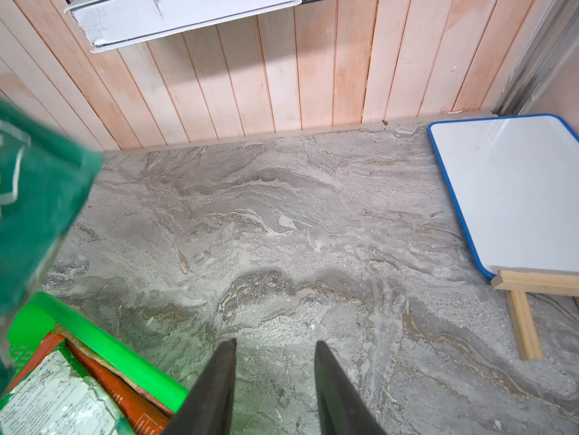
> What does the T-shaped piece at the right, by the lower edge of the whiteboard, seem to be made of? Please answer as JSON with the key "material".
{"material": "wood"}
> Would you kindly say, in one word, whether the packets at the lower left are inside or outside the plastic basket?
Inside
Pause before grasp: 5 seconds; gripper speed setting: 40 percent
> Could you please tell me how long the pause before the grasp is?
5 seconds
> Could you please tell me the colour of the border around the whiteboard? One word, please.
Blue
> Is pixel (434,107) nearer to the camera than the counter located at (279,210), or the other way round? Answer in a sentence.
Of the counter located at (279,210) and pixel (434,107), the camera is closer to the counter located at (279,210).
